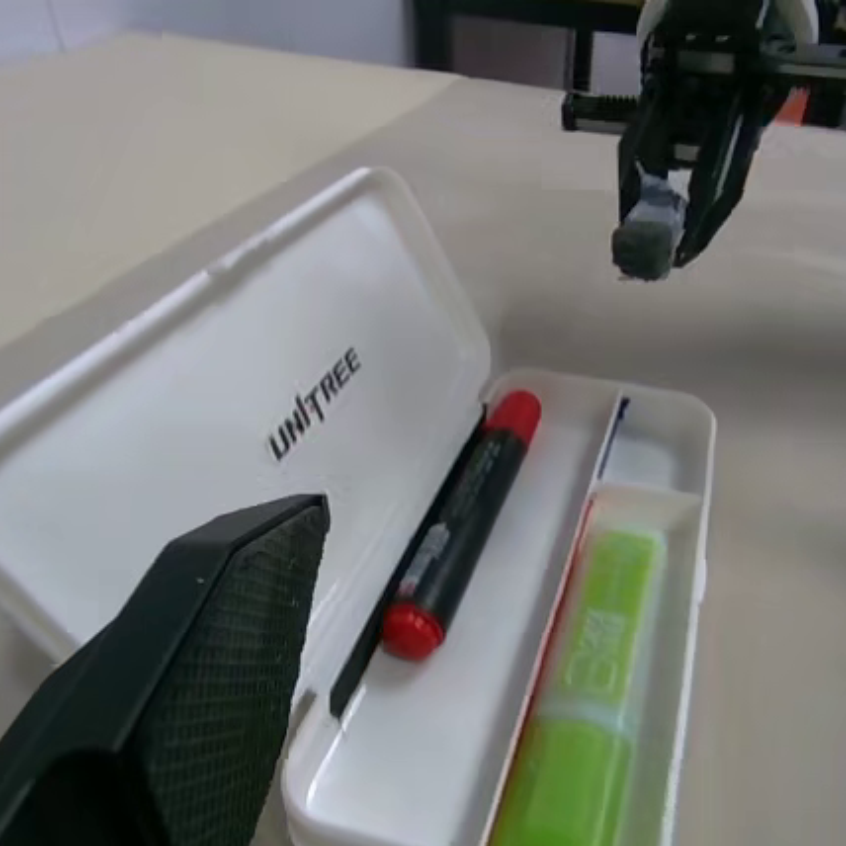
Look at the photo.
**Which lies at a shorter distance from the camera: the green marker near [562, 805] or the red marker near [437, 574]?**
green marker

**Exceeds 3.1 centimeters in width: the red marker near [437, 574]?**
no

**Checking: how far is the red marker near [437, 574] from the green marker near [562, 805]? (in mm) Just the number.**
75

